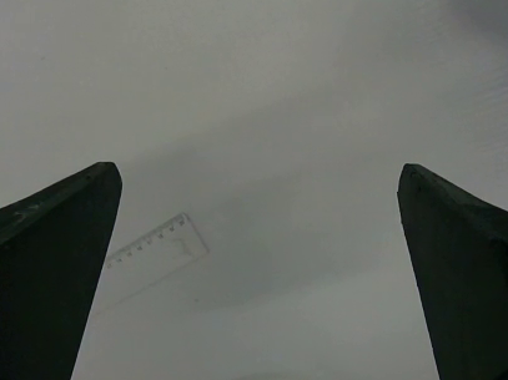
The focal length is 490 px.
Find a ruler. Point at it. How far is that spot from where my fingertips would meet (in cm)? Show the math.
Where the fingertips would meet: at (256, 172), depth ~ 14.9 cm
Ruler: at (170, 246), depth ~ 34.5 cm
Forward = object depth - fingertip depth = 34.5 - 14.9 = 19.6 cm
Right of the fingertips ~ -6.8 cm
Down from the fingertips ~ 7.4 cm
Straight-line distance = sqrt(forward**2 + right**2 + down**2) = sqrt(19.6**2 + (-6.8)**2 + 7.4**2) = 22.0 cm
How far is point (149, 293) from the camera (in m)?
0.353
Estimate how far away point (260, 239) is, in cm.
32.8
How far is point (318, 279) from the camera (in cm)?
32.2
